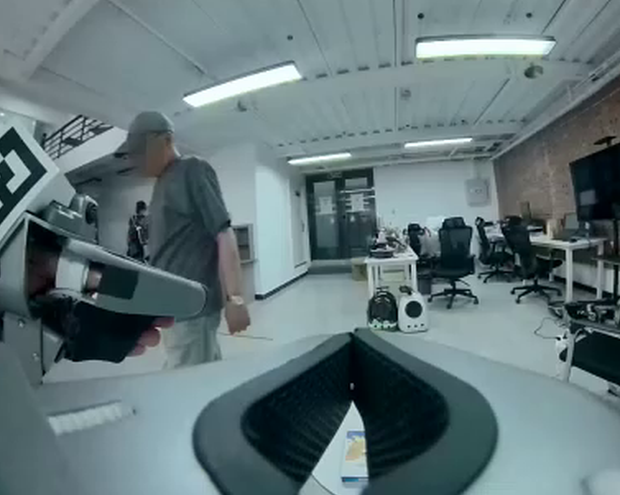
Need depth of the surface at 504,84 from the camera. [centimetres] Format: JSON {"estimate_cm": 222.0}
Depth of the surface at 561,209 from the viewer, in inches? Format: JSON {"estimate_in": 102.0}
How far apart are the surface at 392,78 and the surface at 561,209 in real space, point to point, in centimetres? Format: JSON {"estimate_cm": 326.6}
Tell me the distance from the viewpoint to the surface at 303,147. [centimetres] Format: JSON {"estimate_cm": 472.1}
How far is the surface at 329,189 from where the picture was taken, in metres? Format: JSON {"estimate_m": 5.511}
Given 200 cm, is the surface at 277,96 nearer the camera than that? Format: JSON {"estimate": false}
